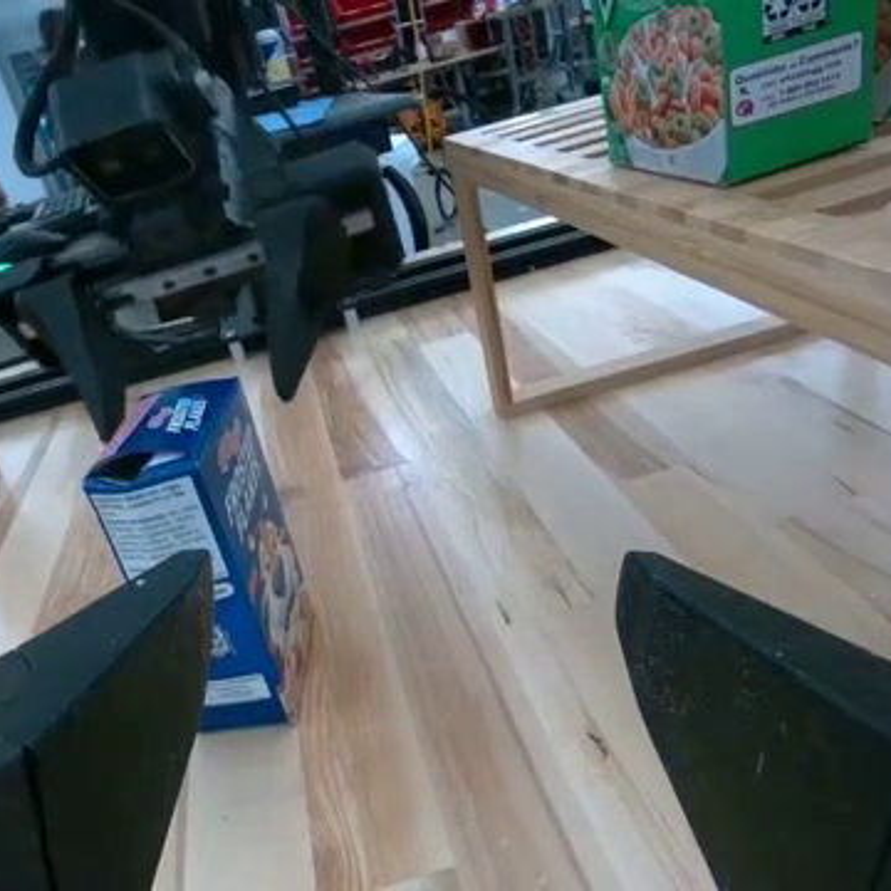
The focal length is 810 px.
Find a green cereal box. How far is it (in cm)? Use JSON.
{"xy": [736, 85], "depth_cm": 20.4}
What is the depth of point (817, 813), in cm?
6.7
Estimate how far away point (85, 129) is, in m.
0.27
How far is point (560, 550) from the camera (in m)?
0.38
